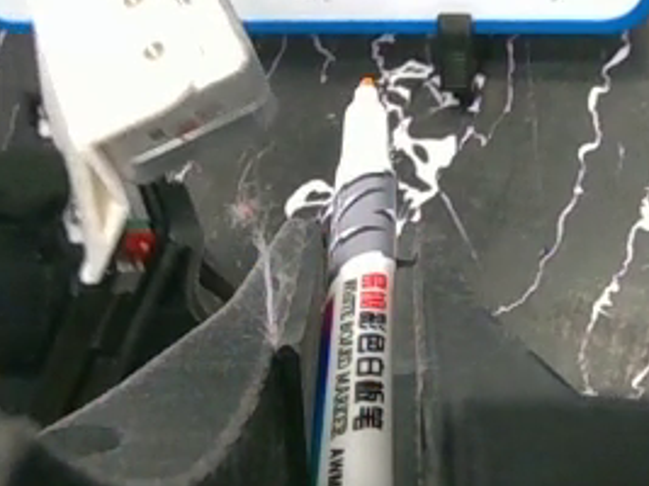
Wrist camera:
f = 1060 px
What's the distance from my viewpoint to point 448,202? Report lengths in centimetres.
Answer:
About 41.2 centimetres from the camera.
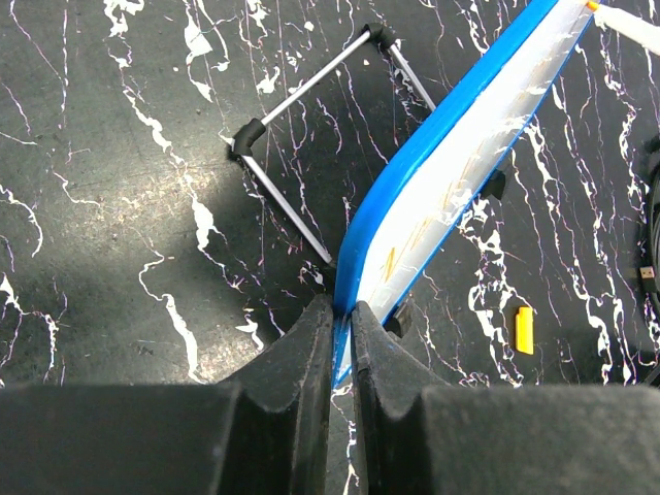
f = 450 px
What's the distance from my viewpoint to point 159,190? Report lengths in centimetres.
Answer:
About 25.7 centimetres from the camera.
